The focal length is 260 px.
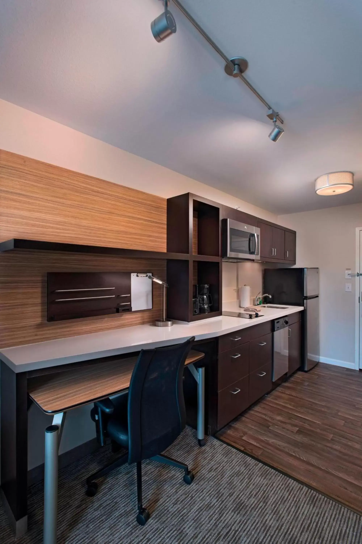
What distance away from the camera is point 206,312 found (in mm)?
2723

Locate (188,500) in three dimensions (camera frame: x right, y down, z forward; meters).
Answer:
(0.05, 1.40, 1.61)

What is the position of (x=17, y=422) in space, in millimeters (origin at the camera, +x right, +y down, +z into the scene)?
(-829, 761, 1326)

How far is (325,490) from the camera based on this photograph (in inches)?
67.1

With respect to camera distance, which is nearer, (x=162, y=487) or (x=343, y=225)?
(x=162, y=487)

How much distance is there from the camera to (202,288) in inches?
110

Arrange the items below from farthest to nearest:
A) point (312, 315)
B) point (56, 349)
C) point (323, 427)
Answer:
point (312, 315)
point (323, 427)
point (56, 349)

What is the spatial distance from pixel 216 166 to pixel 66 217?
4.96 feet

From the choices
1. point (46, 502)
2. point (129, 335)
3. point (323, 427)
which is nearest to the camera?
point (46, 502)

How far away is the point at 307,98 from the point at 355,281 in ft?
10.5

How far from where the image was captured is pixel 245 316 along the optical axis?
2848 mm

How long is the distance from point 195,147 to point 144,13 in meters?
1.16

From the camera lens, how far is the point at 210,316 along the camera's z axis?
273 centimetres

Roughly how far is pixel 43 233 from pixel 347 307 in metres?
4.18

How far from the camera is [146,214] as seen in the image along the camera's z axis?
245 centimetres

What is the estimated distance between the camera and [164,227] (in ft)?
8.61

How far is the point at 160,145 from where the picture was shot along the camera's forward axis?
7.16 feet

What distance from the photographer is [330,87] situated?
1470 mm

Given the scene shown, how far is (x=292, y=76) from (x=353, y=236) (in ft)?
10.7

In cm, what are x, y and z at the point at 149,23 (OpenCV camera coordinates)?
(-14, -106, 112)

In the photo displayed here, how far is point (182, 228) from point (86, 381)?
5.03ft

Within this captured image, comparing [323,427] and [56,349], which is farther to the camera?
[323,427]

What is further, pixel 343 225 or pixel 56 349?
pixel 343 225
